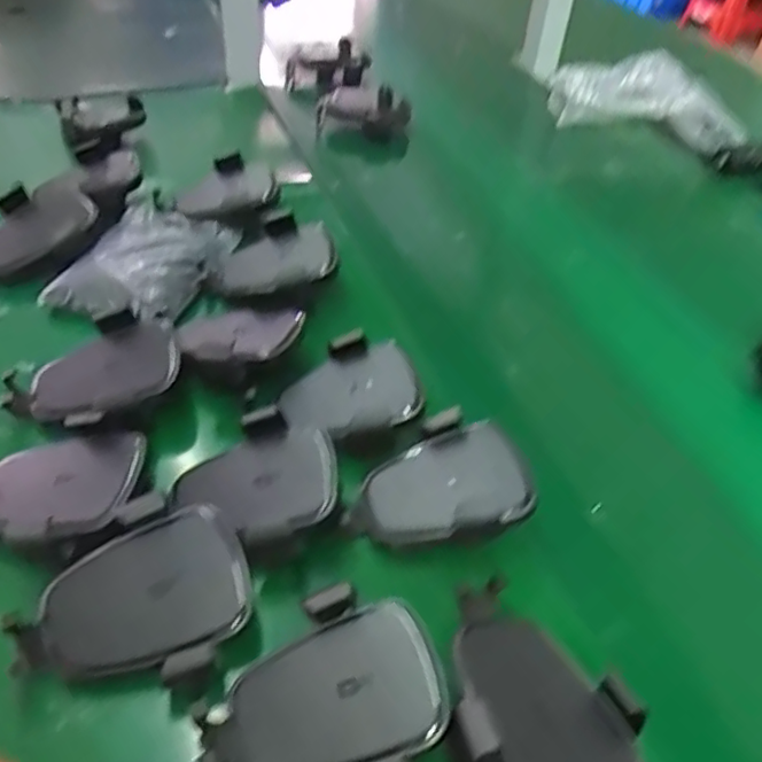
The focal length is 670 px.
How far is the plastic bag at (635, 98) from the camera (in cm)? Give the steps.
Edge pixels: (548, 88), (745, 129)
True size: about 26.0 cm
Size in pixels = sqrt((745 - 548)^2 + (129 - 88)^2) = 201 px
Depth = focal length * true size / size in pixels = 670 * 26.0 / 201 = 86.7 cm
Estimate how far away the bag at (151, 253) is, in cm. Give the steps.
Edge pixels: (38, 302), (238, 232)
True size: about 18.3 cm
Size in pixels = sqrt((238 - 38)^2 + (302 - 232)^2) = 212 px
Depth = focal length * true size / size in pixels = 670 * 18.3 / 212 = 57.8 cm
